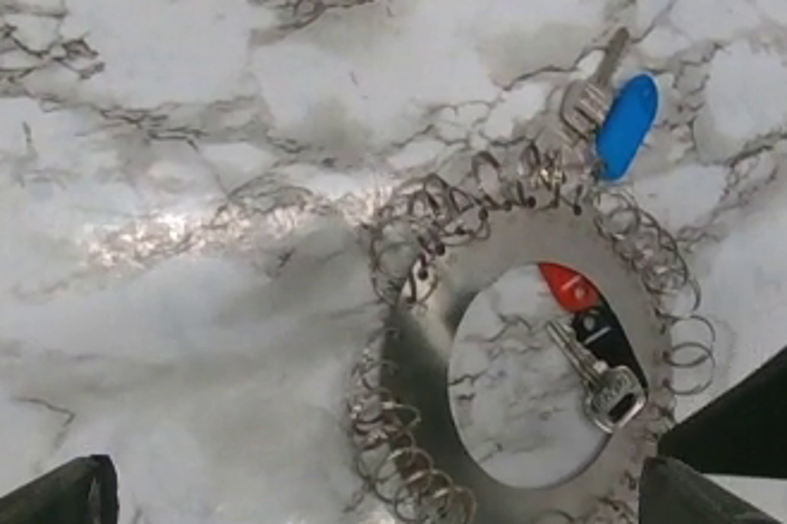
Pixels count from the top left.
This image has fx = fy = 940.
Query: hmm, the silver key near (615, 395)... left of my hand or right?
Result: right
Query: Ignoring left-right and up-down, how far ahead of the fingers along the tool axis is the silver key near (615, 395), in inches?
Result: 5.8
